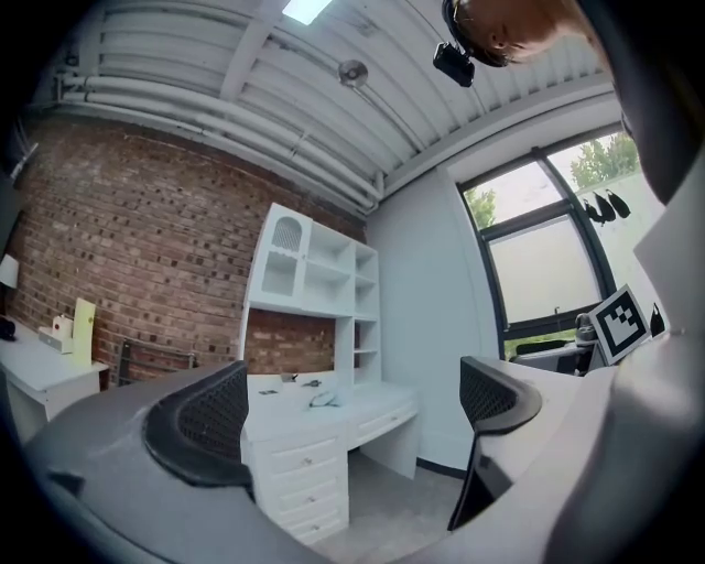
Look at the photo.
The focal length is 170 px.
(1) what's the gap in depth from the spot at column 430, row 380 to the spot at column 321, row 322
Reply in plain English.
Solution: The gap is 0.313 metres.
(2) Measure how far the spot at column 430, row 380 and the pouch at column 322, row 400 are from each other. Reply in plain English.
Solution: Around 0.788 metres, point to point.
(3) Compared with the spot at column 292, row 130, is the pouch at column 322, row 400 farther from the camera? Return a boolean.
Solution: false
(4) What depth would a depth sensor at the camera report for the spot at column 405, row 383? Reply in plain English.
Solution: I'd say 1.160 metres.
(5) Report the depth value at the spot at column 445, row 262. Reply in plain English.
Solution: 1.212 metres, roughly.
(6) What's the depth of the spot at column 433, row 321 in this frame? Reply in plain English.
Solution: About 1.166 metres.
(7) Could you estimate how far the spot at column 318, row 197 is from the camera? Reply in plain English.
Solution: 1.692 metres, roughly.
